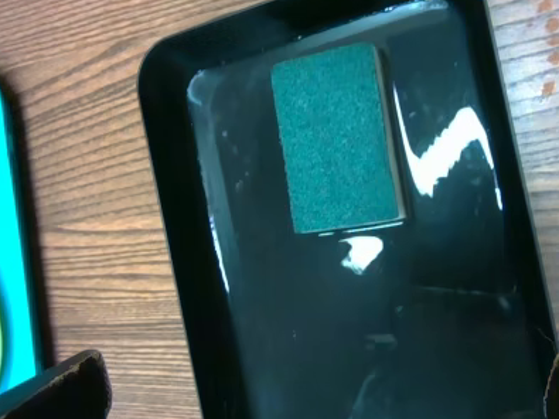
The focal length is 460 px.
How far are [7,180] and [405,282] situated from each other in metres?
0.282

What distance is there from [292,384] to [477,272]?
0.427ft

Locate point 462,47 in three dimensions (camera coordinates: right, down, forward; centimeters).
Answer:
(9.7, -8.6, 23.4)

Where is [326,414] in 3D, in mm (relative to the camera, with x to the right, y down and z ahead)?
(29, 123, 274)

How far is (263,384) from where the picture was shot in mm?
289

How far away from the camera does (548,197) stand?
0.223 metres

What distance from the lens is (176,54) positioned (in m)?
0.269

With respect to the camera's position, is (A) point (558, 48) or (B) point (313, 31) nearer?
(A) point (558, 48)

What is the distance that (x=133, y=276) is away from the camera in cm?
32.5

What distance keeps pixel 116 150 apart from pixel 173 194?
77 mm

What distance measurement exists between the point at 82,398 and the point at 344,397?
209 mm

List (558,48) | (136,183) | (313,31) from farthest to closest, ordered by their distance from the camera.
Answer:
(136,183) → (313,31) → (558,48)

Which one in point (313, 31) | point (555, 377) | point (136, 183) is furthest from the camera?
point (136, 183)

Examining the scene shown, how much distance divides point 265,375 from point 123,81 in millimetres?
215

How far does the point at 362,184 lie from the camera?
0.228 m

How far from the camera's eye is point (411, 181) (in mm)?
248

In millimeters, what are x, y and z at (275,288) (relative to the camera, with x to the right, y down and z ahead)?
(-2, 48, 282)

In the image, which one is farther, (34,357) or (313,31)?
(34,357)

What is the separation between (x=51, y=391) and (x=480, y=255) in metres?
0.213

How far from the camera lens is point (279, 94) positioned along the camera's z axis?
0.797ft

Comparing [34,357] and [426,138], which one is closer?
[426,138]

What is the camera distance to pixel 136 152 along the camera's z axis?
0.319 m

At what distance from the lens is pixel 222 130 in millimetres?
291
